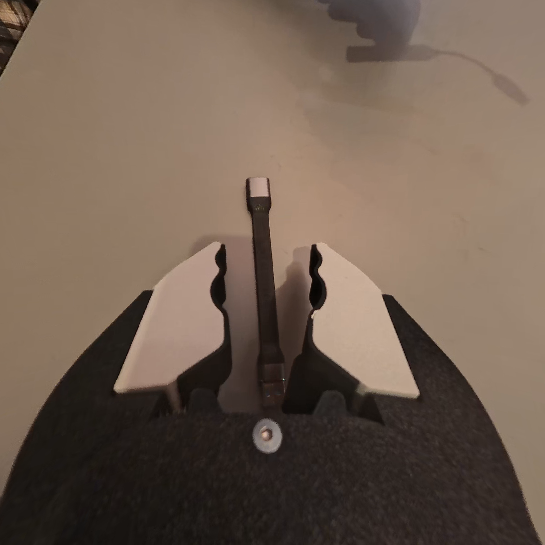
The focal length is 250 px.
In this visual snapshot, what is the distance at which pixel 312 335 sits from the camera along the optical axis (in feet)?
0.250

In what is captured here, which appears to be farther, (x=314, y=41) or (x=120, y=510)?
(x=314, y=41)

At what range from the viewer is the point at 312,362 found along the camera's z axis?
0.073 metres

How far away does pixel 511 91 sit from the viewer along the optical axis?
217 millimetres

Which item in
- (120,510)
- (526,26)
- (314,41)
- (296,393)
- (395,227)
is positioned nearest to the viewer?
(120,510)

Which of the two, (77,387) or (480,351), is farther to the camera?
(480,351)

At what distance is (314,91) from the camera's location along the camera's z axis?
0.634ft

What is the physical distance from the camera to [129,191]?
0.161m

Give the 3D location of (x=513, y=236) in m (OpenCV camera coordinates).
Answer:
(0.178, -0.027, 0.187)

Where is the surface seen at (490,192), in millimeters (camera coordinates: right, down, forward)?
(167, -62, 192)

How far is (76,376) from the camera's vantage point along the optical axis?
0.063 m

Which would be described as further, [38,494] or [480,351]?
[480,351]

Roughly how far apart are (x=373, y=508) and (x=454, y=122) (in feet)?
0.867

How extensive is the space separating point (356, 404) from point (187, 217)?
5.60 inches

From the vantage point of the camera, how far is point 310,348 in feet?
0.242

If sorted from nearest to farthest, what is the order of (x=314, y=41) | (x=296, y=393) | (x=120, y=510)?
1. (x=120, y=510)
2. (x=296, y=393)
3. (x=314, y=41)

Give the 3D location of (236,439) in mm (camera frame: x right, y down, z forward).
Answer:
(-7, 32, 50)

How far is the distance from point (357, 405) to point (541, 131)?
296mm

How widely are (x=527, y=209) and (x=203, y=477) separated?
0.882ft

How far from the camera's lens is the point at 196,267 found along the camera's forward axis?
0.341 feet

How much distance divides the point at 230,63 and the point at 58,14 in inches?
5.30

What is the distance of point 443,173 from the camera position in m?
0.191

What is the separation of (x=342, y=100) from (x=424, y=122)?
6.9 cm
